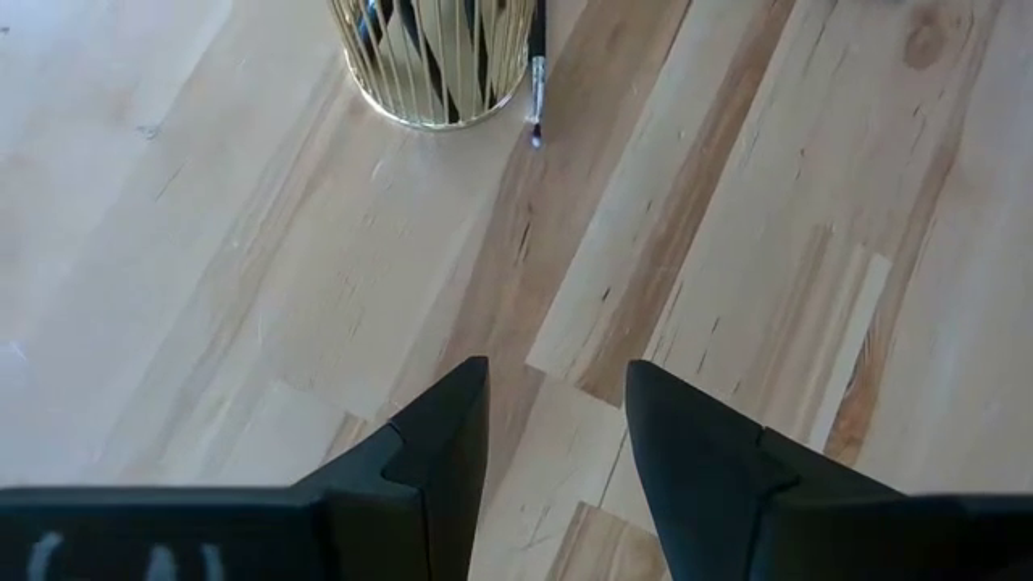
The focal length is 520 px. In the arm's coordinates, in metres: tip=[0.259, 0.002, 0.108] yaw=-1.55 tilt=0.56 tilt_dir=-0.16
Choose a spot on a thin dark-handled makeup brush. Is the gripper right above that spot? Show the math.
Thin dark-handled makeup brush: at (536, 39)
Where the gripper would land: (518, 396)
Gap right in the image ~ 0.007 m
Gap up in the image ~ 0.154 m
Image right, in the arm's axes = (cos(yaw), sin(yaw)) = (cos(-1.55), sin(-1.55)) = (0.021, -1.000)
Image up, in the arm's axes = (-sin(yaw), cos(yaw)) = (1.000, 0.021)
Move = gap right * image right + gap up * image up = 0.007 * (0.021, -1.000) + 0.154 * (1.000, 0.021) = (0.154, -0.004) m
Target = tip + move = (0.259, 0.002) + (0.154, -0.004) = (0.413, -0.002) m
Length of the move = sqrt(0.154**2 + (-0.004)**2) = 0.154 m
Lined up (within 0.02 m)? 0.154 >= 0.02, so no
